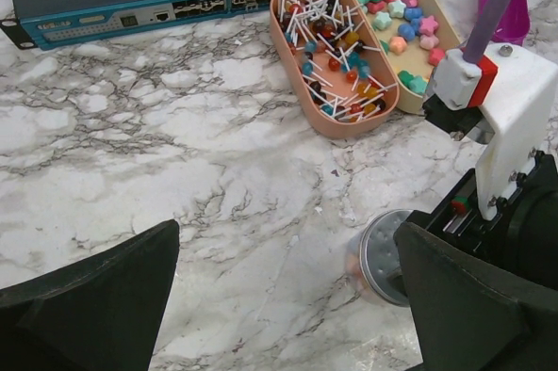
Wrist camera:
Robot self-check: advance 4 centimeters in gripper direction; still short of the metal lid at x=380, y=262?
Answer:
Yep
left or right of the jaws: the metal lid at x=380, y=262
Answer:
Right
